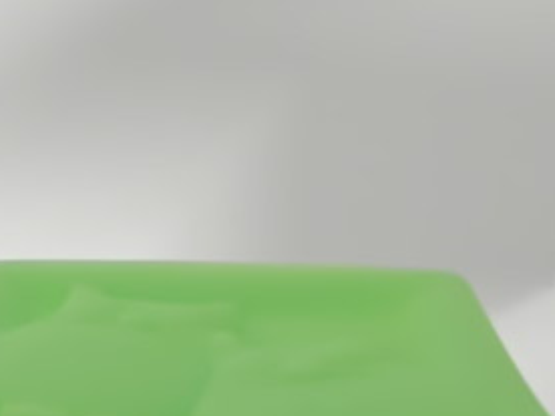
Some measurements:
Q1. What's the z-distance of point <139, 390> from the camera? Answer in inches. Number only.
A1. 3.2

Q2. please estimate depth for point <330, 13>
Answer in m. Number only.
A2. 0.186

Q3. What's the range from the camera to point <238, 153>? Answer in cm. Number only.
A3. 19.2

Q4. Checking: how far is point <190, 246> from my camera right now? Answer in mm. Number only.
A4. 196

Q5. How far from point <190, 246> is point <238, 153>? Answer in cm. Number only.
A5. 2.0

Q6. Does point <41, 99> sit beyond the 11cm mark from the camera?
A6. yes

